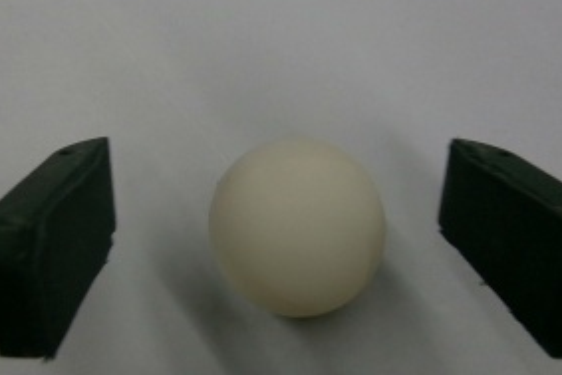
The width of the ball at 298,225 is 3.7 cm.
